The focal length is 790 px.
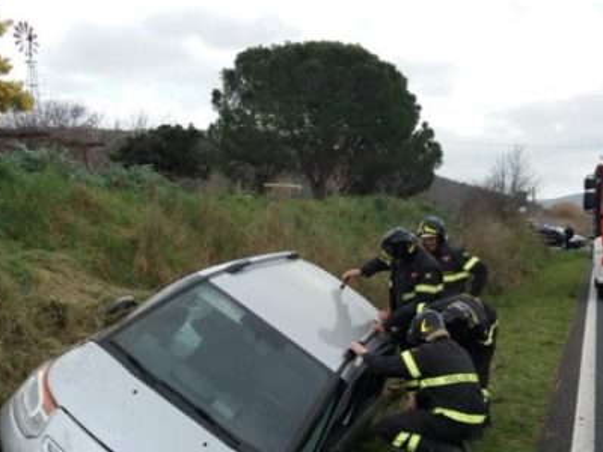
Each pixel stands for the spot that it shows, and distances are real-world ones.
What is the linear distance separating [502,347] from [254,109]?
82.3 feet

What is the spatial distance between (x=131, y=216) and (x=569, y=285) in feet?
37.7

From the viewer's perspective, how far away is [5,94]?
1109 cm

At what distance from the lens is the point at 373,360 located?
524cm

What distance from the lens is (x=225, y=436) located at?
14.5 ft

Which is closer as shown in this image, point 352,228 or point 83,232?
point 83,232

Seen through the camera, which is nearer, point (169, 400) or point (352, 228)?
point (169, 400)

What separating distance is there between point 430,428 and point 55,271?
191 inches

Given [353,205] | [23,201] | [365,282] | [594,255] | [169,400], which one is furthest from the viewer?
[353,205]

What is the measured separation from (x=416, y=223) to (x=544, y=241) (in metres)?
12.6

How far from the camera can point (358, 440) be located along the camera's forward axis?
597 cm

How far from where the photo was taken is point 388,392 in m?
7.61

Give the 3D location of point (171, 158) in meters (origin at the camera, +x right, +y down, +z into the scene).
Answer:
(-3.66, -1.86, 23.04)

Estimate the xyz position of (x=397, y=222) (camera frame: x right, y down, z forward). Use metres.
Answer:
(2.69, -0.10, 22.21)

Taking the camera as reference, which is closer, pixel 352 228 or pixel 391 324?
pixel 391 324

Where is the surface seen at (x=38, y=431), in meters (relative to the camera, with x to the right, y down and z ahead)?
(-1.38, 1.08, 4.18)

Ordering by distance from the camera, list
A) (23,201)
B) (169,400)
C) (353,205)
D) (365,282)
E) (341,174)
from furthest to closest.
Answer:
(341,174), (353,205), (365,282), (23,201), (169,400)

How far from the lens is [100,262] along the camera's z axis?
376 inches

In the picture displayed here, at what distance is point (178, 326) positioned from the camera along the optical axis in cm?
537

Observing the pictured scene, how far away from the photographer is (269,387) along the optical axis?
4863 millimetres

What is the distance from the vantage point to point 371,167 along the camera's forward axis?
33.4 meters

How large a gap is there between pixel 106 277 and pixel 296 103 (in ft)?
81.1

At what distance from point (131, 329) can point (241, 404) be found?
111 cm
